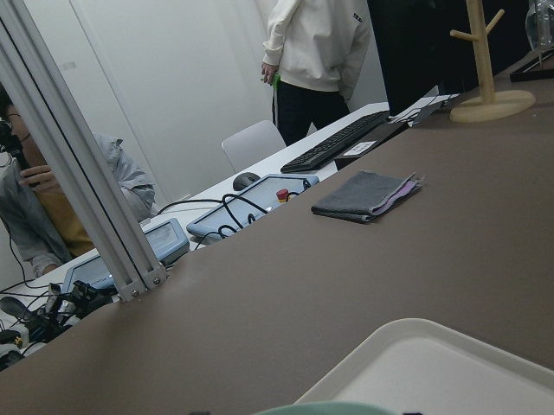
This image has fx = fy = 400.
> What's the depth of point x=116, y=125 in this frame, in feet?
Around 7.8 ft
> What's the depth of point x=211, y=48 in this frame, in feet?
Around 8.5 ft
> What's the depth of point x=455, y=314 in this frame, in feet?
Around 1.1 ft
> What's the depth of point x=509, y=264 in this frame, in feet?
Around 1.2 ft
